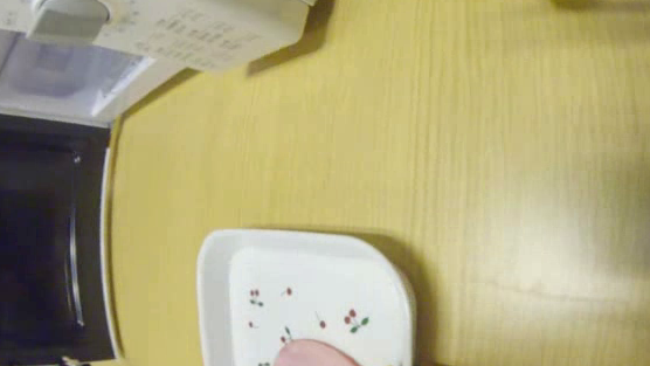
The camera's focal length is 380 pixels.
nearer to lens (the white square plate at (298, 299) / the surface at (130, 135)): The white square plate at (298, 299).
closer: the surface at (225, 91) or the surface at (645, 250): The surface at (645, 250).
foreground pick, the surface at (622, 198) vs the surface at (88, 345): The surface at (622, 198).
